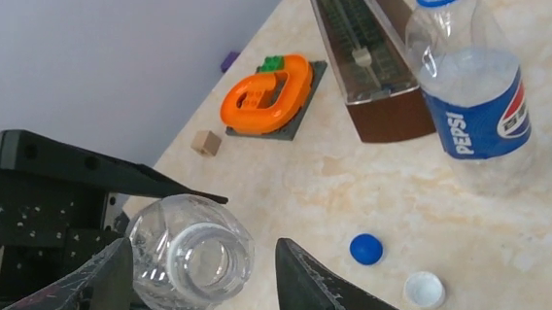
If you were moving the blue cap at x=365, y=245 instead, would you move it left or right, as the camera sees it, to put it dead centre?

left

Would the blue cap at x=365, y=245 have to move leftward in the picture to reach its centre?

yes

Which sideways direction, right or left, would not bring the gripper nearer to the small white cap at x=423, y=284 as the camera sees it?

left

